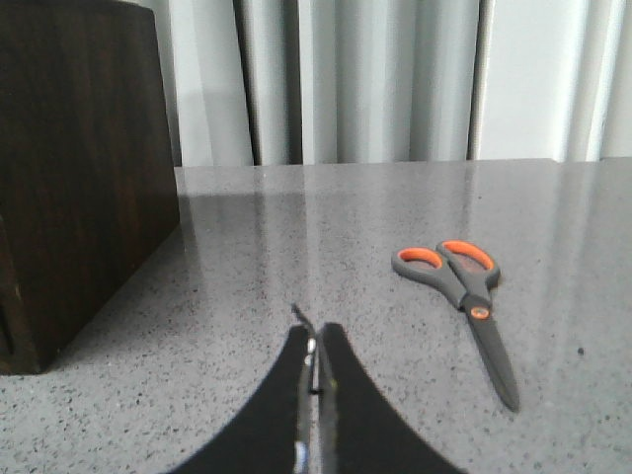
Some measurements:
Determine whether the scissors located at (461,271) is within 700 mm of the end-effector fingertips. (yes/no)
Yes.
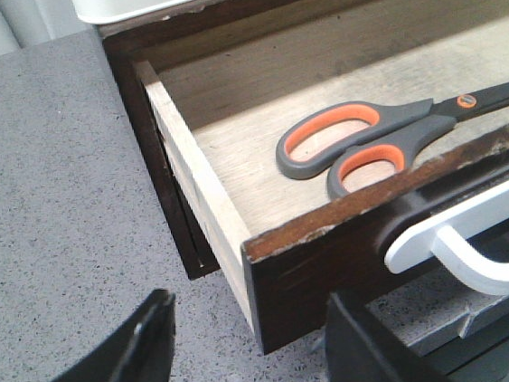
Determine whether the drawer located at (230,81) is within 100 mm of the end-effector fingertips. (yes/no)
No.
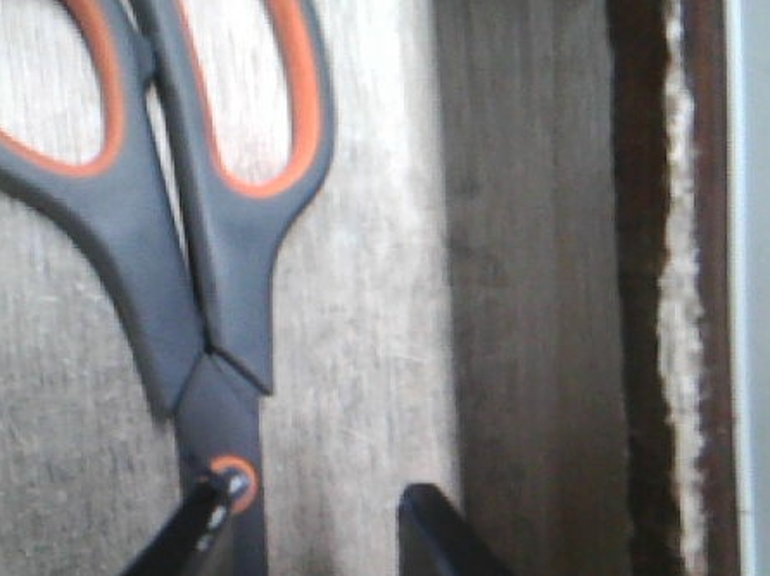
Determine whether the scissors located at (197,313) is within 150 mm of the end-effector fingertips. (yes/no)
Yes.
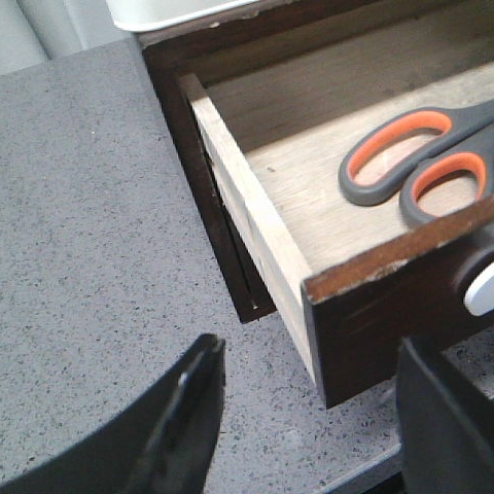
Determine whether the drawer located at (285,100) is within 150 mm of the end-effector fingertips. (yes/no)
No.
